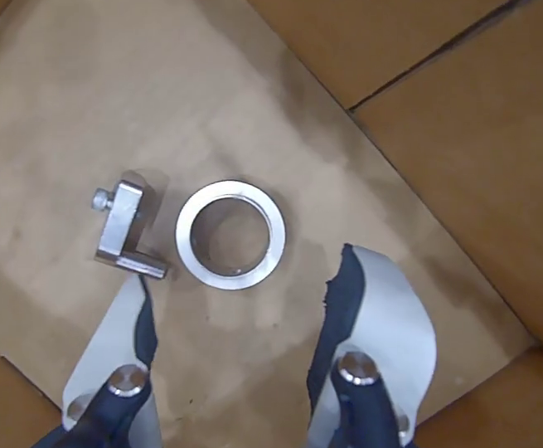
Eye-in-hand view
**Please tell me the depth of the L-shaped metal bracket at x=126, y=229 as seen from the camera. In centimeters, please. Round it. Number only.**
17

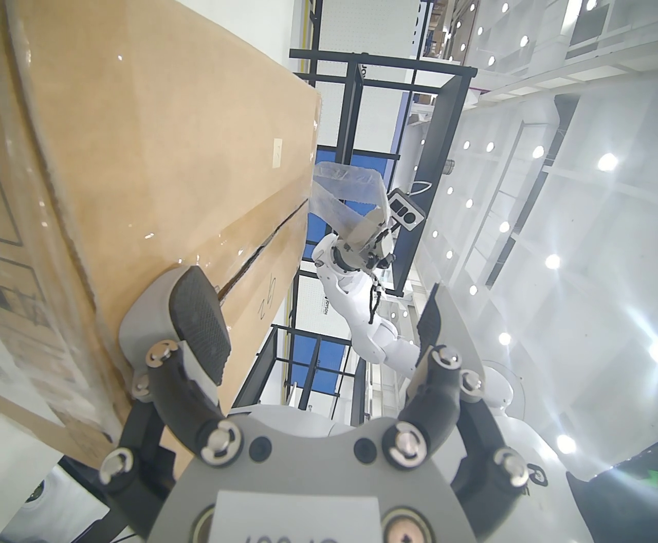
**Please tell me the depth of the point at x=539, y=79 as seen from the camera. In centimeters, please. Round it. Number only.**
321

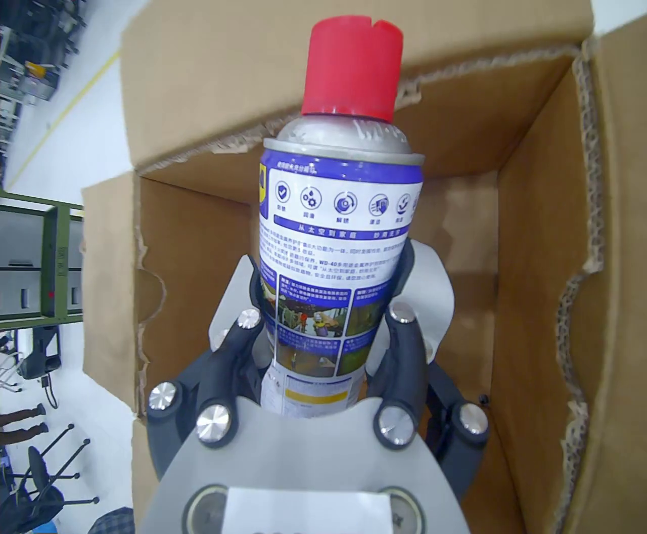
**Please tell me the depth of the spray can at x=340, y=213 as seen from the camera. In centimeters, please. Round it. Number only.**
7

